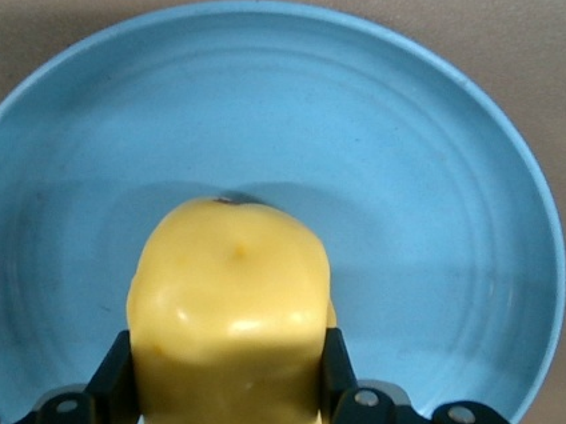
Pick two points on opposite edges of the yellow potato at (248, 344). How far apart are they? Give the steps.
Actual span ≈ 5.2 cm
Edges: (131, 344), (323, 344)
Span in pixels = 323 - 131 = 192 px
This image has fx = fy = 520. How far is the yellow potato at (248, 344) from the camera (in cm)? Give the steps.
Depth = focal length × actual span / span in pixels = 520 × 5.2 / 192 = 14.1 cm
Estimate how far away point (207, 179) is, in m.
0.171
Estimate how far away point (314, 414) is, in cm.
14.3
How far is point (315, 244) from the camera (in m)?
0.153
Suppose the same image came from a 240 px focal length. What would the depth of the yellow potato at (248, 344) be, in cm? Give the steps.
Depth = focal length × actual span / span in pixels = 240 × 5.2 / 192 = 6.5 cm
